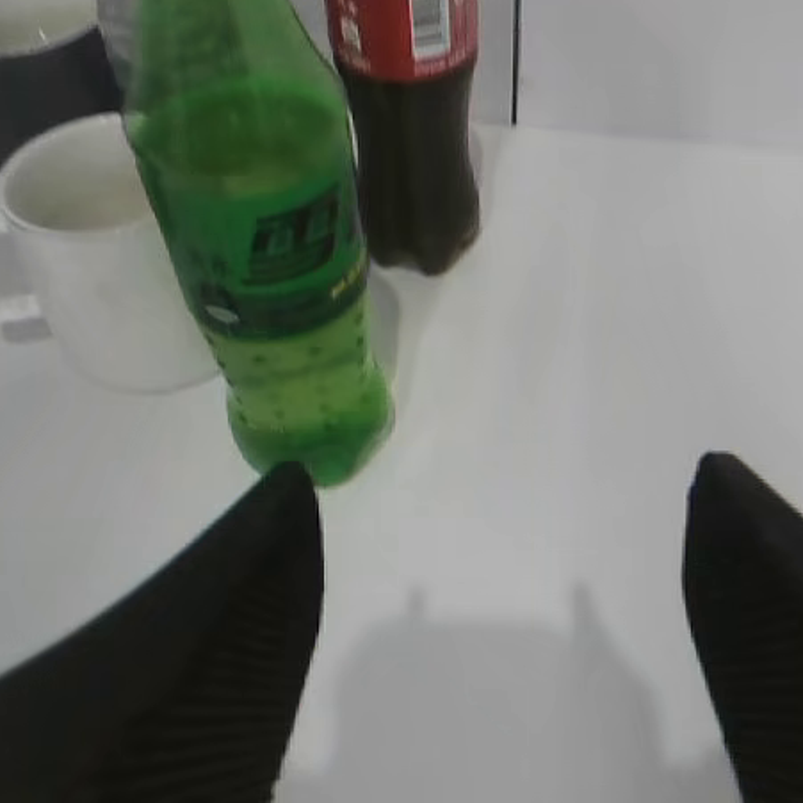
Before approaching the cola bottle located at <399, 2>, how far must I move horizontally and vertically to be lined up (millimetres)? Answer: left 35 mm / up 53 mm
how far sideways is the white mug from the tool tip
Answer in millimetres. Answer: left 175 mm
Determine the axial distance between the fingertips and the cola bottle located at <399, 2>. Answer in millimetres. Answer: approximately 251 mm
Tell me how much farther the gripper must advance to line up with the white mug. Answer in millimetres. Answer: approximately 260 mm
